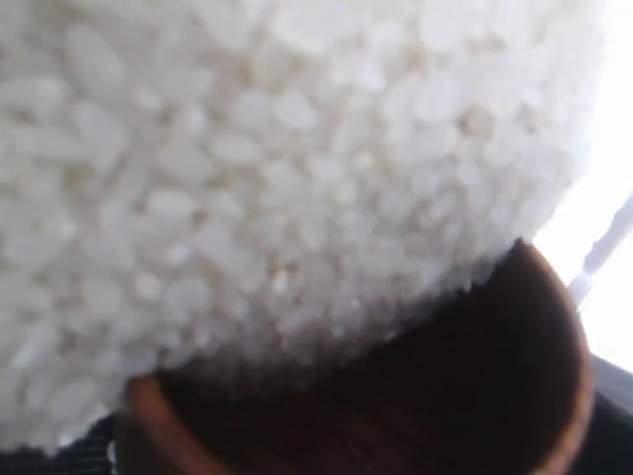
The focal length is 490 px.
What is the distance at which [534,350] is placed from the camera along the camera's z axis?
88 mm

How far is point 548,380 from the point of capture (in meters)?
0.082

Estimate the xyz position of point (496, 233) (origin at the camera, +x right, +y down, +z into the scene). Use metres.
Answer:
(0.033, 0.003, 0.089)

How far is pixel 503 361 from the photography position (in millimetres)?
95

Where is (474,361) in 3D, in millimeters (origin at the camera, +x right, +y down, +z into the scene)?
(33, 30, 101)

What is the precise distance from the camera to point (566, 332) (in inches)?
3.22

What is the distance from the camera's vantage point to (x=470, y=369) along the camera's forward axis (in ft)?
0.334

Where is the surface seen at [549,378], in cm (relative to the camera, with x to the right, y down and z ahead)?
(3.9, 2.7, 8.2)

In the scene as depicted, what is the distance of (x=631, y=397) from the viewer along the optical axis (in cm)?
7.1

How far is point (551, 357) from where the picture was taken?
0.084 meters

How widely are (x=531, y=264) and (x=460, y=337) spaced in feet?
0.076

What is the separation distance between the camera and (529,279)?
90mm

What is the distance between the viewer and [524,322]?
0.299 ft
